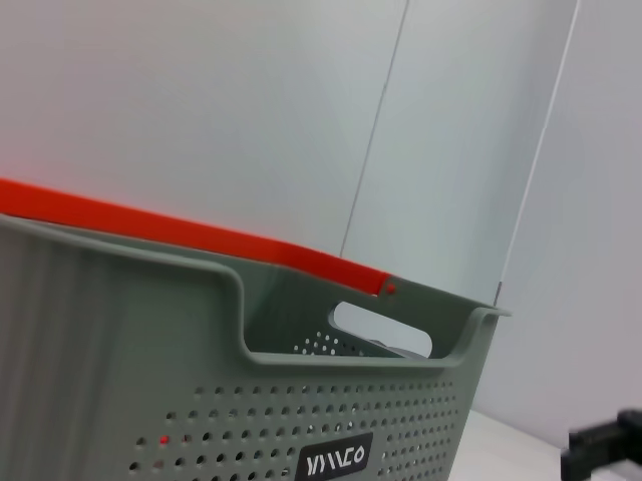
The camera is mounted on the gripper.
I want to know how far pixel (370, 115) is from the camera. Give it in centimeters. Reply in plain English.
It's 66 centimeters away.

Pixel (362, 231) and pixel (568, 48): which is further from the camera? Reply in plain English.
Pixel (568, 48) is further.

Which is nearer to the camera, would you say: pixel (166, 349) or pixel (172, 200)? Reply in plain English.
That's pixel (166, 349).

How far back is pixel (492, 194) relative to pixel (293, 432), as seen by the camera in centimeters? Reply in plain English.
Pixel (492, 194) sits 58 centimeters further back.

